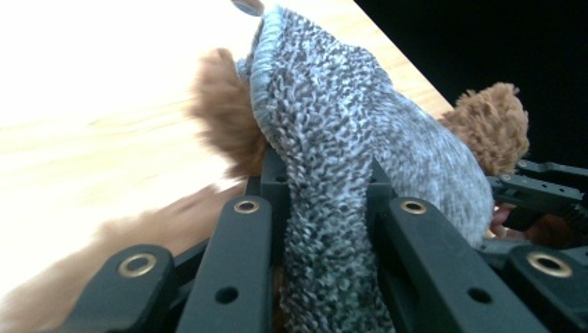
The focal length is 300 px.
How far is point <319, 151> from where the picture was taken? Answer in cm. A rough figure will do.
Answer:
8 cm
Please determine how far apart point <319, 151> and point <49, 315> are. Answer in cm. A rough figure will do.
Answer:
16 cm
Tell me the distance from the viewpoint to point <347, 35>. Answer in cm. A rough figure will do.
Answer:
45 cm
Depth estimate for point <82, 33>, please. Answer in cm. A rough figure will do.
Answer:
24 cm
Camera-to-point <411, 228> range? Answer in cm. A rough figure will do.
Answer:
7 cm
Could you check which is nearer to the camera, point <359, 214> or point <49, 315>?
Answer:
point <359, 214>
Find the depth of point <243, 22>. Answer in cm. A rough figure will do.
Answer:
35 cm
